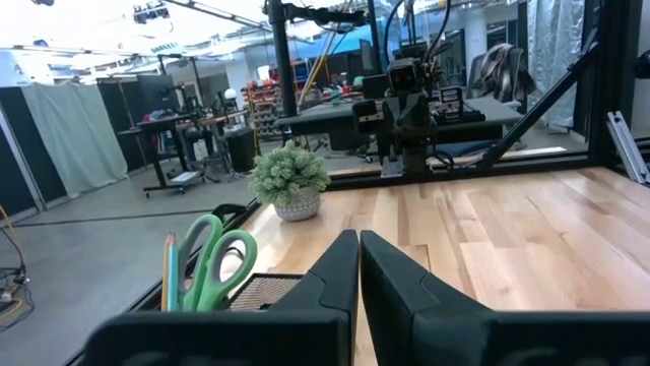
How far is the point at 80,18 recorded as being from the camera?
4101 millimetres

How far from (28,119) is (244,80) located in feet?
8.14

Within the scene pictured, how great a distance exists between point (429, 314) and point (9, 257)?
137.05 inches

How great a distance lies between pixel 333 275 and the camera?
0.07 m

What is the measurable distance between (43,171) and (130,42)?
200.2 cm

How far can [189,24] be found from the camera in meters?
4.52

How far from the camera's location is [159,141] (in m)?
4.22

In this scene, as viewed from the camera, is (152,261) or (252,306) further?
(152,261)

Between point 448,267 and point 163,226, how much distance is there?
272.9cm

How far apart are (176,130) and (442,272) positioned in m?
4.19

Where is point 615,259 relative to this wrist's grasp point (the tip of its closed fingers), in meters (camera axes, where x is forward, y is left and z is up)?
(0.256, -0.314, -0.064)

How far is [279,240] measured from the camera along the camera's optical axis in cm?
52.0

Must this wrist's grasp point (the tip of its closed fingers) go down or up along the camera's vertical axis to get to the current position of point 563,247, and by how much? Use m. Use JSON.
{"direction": "down", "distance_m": 0.056}

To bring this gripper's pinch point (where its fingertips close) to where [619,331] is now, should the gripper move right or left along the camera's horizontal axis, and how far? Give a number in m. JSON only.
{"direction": "right", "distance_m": 0.021}

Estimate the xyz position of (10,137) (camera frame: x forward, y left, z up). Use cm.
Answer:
(345.8, 336.8, 51.5)

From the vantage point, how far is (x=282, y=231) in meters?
0.55

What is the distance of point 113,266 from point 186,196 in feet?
3.72

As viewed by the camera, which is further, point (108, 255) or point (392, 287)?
point (108, 255)

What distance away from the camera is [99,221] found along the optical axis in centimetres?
303.2

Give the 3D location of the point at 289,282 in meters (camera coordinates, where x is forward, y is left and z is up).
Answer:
(0.369, 0.043, -0.107)

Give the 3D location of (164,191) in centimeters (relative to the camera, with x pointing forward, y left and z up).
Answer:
(349.7, 175.0, -5.7)

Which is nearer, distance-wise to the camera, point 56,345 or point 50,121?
point 56,345

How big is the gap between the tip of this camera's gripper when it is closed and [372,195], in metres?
0.54

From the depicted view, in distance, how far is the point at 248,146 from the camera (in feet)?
13.26

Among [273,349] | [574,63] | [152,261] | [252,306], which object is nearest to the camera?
[273,349]

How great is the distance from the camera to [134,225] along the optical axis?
109.16 inches

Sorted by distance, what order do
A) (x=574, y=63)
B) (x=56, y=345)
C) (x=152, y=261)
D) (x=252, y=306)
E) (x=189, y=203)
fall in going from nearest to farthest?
(x=252, y=306) → (x=574, y=63) → (x=56, y=345) → (x=152, y=261) → (x=189, y=203)
